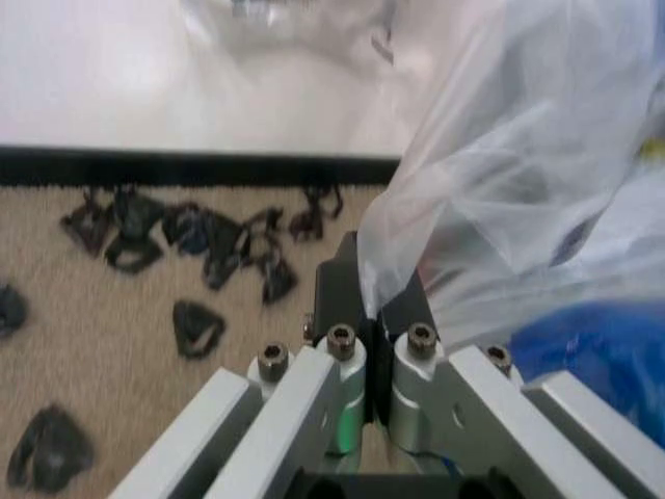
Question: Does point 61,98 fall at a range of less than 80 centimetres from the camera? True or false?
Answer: True.

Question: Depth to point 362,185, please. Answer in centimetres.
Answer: 59.1 centimetres.

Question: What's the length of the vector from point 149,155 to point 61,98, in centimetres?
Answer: 10.3 centimetres.

